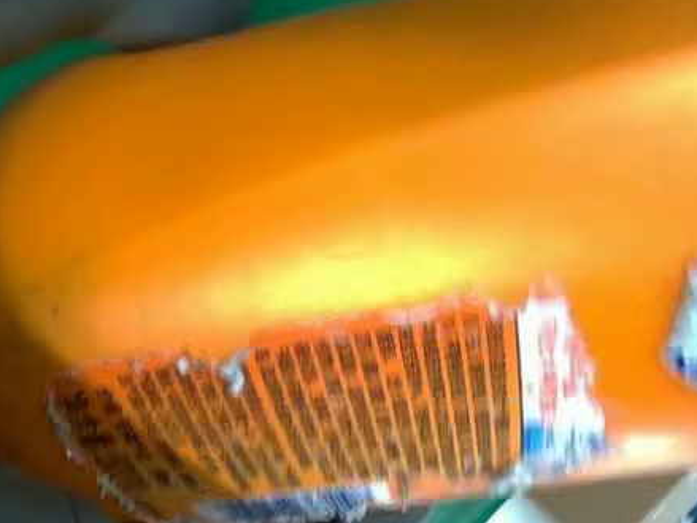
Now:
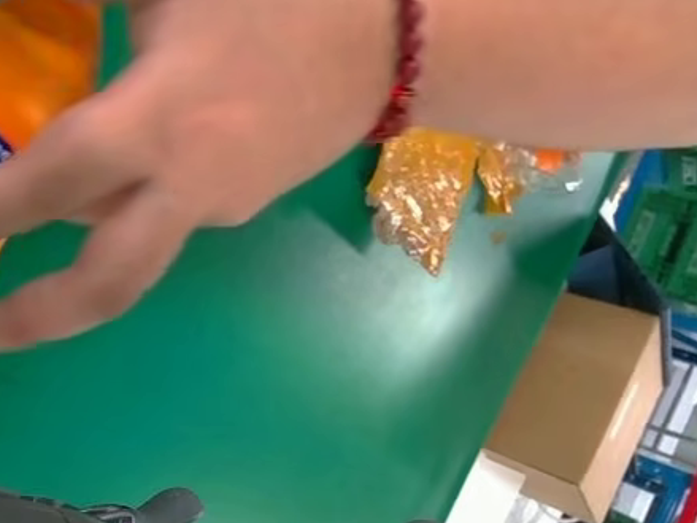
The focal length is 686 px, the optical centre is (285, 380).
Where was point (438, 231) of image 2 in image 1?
hidden
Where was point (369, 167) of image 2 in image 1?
hidden
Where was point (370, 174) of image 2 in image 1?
hidden
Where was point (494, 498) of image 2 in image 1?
out of view
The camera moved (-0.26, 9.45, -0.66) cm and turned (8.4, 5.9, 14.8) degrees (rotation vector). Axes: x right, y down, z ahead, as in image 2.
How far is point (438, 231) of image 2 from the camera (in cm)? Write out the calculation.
Match in image 1: hidden, so can't triangulate
Depth ≈ 48.6 cm
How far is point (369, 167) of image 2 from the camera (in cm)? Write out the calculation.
Match in image 1: hidden, so can't triangulate
Depth ≈ 45.1 cm
